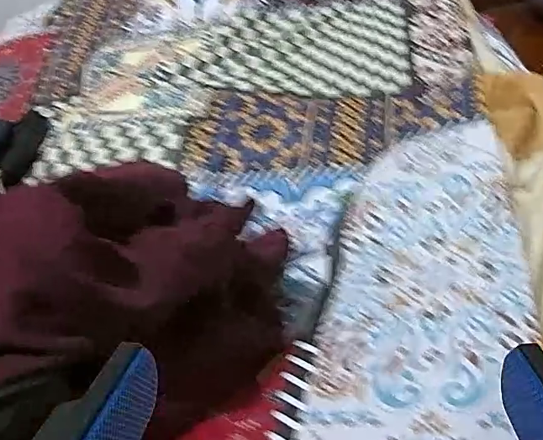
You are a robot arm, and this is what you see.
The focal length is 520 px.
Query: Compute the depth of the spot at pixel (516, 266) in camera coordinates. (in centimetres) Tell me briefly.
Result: The depth is 23.6 cm.
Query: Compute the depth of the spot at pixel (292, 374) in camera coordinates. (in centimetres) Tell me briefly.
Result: The depth is 22.1 cm.
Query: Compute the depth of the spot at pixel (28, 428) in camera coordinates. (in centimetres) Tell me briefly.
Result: The depth is 13.9 cm.
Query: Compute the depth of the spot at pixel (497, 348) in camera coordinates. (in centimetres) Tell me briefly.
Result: The depth is 20.2 cm.
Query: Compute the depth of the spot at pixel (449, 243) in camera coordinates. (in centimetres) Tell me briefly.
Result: The depth is 26.2 cm.
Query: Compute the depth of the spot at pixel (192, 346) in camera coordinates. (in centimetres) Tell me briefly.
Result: The depth is 21.6 cm.
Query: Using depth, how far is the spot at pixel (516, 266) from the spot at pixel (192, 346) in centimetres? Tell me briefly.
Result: My estimate is 15.9 cm.
